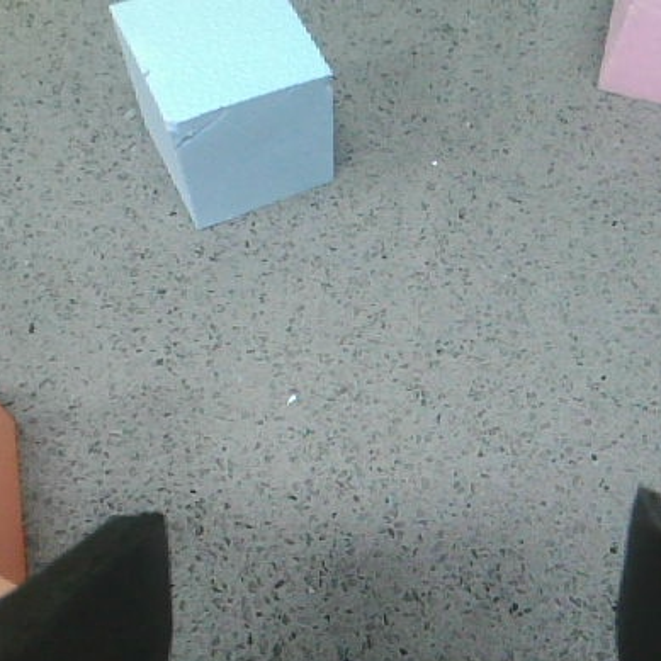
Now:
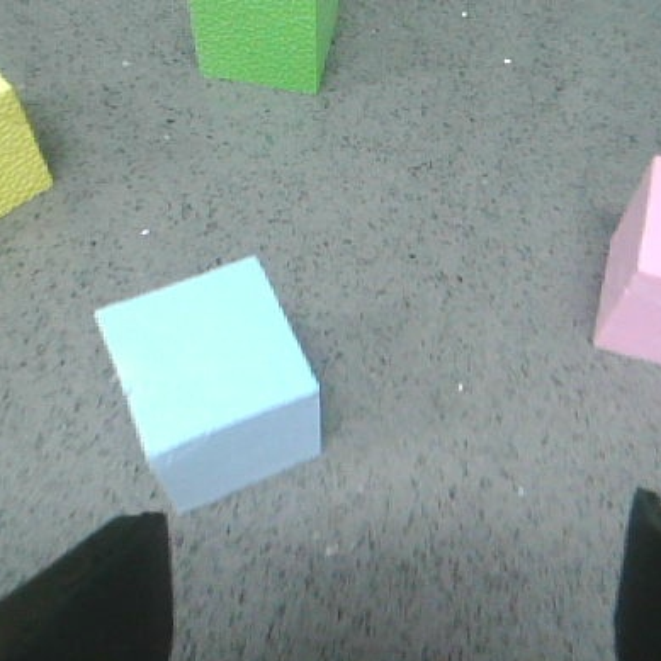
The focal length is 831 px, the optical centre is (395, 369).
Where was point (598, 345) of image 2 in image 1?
[603, 87]
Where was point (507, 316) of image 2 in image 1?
[512, 63]
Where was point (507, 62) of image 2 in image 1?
out of view
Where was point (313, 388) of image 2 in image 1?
[325, 71]
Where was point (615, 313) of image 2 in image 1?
[620, 39]
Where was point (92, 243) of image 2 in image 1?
out of view
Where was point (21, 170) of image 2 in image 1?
out of view
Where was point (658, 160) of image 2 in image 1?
out of view
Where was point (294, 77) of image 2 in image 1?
out of view
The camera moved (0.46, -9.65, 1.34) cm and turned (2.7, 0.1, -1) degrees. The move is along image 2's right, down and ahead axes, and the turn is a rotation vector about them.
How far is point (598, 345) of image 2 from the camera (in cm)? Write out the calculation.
In image 1: (603, 87)
Lens distortion: small
With the camera's turn undone = (603, 87) rotated by (-2.7, -0.1, 1) degrees = (603, 134)
Parallax in y = 134 - 345 = -211 px
Pixels from centre = 134 - 369 = -235 px
Depth = (focal length * move down - pixels from centre * move ahead) / parallax = (831 * (-9.65) - (-235) * 1.34) / (-211) = (-8019.15 - (-314.9)) / (-211) = -7704.25 / (-211) = 36.5 cm
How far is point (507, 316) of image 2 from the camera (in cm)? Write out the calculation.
In image 1: (512, 63)
Lens distortion: small
With the camera's turn undone = (512, 63) rotated by (-2.7, -0.1, 1) degrees = (514, 109)
Parallax in y = 109 - 316 = -207 px
Pixels from centre = 109 - 369 = -260 px
Depth = (focal length * move down - pixels from centre * move ahead) / parallax = (831 * (-9.65) - (-260) * 1.34) / (-207) = (-8019.15 - (-348.4)) / (-207) = -7670.75 / (-207) = 37.1 cm
